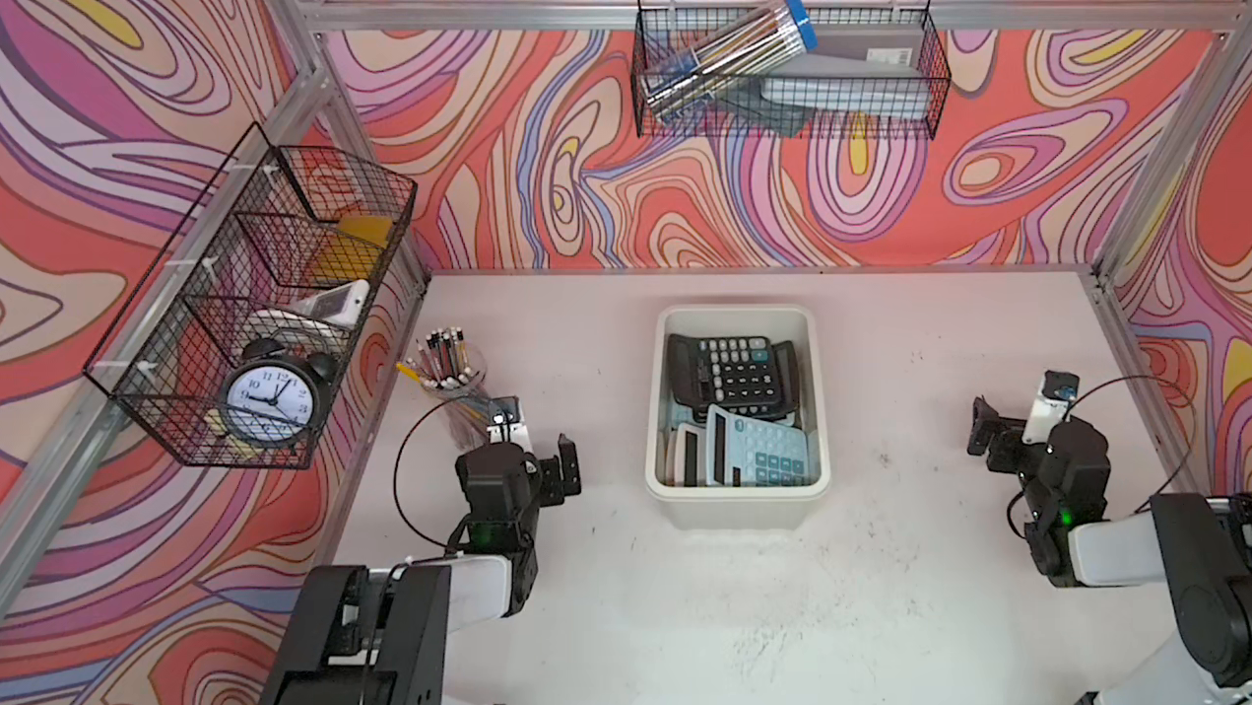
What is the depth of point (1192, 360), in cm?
104.7
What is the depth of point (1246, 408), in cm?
94.0
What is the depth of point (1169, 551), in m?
0.527
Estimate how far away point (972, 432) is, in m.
0.917
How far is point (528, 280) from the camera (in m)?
1.240
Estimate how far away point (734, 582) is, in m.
0.899
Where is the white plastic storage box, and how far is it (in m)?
(777, 507), 0.813 m
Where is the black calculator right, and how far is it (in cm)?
(753, 374), 97.1 cm
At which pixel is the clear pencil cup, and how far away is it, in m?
(438, 359), 0.937 m
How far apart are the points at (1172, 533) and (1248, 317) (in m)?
0.555
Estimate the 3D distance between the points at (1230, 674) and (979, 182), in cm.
82.7
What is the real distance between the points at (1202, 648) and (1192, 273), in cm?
72.5
